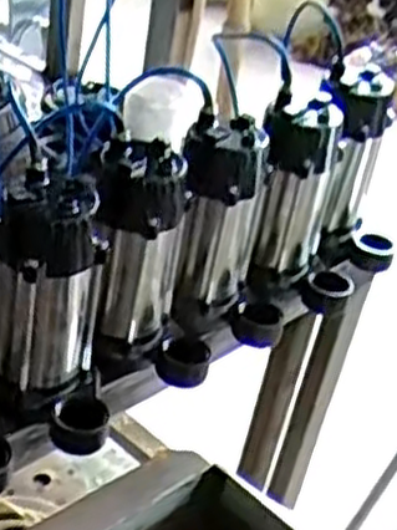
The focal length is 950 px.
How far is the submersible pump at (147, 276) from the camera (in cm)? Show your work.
Edge pixels: (164, 140), (164, 381)
Physical size ~ 25.2 cm
Size in the image = 381 - 140 = 241 px
Depth = focal length * physical size / size in the image = 950 * 25.2 / 241 = 99.3 cm
